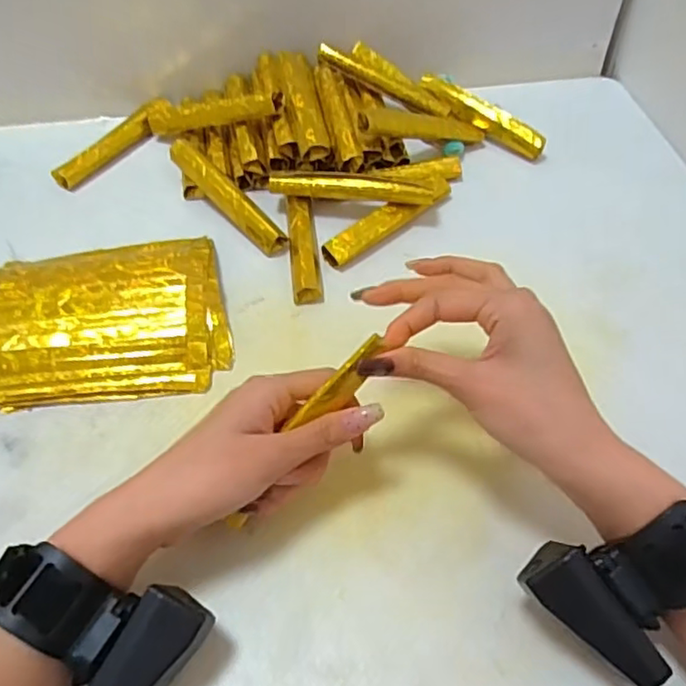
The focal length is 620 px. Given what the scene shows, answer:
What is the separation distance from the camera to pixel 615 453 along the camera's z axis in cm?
28.8

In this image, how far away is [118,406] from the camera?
1.334 feet

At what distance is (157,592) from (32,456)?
15.4cm

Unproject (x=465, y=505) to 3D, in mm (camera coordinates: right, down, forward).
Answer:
(72, 95, 366)

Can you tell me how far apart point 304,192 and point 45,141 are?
0.266 meters

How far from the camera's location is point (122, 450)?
1.285ft

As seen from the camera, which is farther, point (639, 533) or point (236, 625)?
point (236, 625)

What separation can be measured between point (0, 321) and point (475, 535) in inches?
13.10

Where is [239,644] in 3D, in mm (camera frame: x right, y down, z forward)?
(-53, 154, 317)

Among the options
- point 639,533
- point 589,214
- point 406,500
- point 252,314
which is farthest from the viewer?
point 589,214

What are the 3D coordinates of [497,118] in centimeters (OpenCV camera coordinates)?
(14.0, -20.4, 56.5)

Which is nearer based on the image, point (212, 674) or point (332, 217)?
point (212, 674)

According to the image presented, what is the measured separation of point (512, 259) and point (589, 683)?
30.2cm

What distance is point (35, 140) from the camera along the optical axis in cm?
58.1

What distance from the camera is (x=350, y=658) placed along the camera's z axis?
0.316 metres

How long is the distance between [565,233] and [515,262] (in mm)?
57

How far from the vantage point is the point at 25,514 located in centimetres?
36.3

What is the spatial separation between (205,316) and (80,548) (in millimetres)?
187

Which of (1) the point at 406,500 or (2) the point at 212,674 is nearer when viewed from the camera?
(2) the point at 212,674

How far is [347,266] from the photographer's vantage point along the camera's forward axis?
487 mm

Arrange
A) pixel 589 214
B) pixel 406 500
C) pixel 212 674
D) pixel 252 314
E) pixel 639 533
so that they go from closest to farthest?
1. pixel 639 533
2. pixel 212 674
3. pixel 406 500
4. pixel 252 314
5. pixel 589 214

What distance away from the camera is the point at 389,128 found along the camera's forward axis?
1.682 feet

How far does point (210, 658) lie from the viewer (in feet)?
1.035
